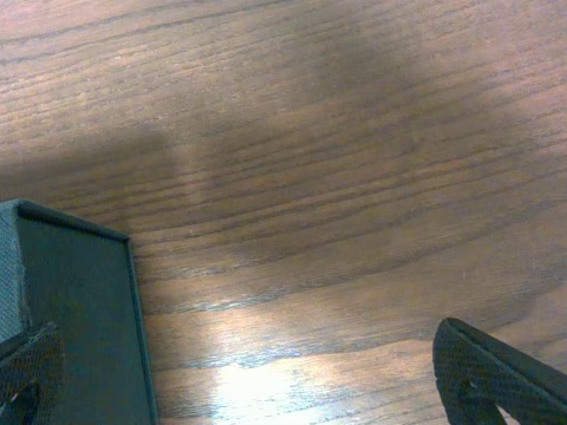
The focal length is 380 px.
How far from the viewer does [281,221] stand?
0.598 feet

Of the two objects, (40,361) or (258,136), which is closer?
(40,361)

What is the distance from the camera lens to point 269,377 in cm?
16.9

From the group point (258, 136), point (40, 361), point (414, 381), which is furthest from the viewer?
point (258, 136)

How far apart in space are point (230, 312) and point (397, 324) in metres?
0.074

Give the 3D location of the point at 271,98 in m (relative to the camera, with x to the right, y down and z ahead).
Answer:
(-0.007, -0.058, 0.194)

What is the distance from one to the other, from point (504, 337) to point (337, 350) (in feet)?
0.233

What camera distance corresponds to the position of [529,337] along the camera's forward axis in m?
0.173

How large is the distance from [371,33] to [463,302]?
13.8cm

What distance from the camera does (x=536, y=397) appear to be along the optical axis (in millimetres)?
67

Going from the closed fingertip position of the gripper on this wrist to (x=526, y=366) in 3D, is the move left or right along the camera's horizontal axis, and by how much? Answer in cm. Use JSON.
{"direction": "right", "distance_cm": 5.5}

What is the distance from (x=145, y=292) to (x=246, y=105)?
0.104m

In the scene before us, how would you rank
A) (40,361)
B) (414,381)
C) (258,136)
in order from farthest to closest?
(258,136), (414,381), (40,361)

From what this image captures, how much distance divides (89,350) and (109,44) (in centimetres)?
16.2

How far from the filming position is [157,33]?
7.91 inches

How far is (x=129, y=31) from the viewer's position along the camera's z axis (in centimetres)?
20.1

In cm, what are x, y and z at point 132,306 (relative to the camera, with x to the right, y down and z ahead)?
(-6.9, 4.3, 16.8)

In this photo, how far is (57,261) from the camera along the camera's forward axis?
0.114 m

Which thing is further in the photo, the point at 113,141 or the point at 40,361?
the point at 113,141

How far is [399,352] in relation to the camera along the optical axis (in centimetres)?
17.2

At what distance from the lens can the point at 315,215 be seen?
183 mm

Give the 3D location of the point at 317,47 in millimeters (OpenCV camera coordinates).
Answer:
(17, -85, 199)

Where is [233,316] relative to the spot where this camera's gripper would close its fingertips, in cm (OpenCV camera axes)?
(-1.3, 1.3, 7.9)

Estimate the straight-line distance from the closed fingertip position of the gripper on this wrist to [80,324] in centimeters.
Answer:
6.3

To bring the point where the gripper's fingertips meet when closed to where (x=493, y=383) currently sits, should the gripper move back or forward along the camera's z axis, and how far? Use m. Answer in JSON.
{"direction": "back", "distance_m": 0.018}

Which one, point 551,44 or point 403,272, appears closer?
point 403,272
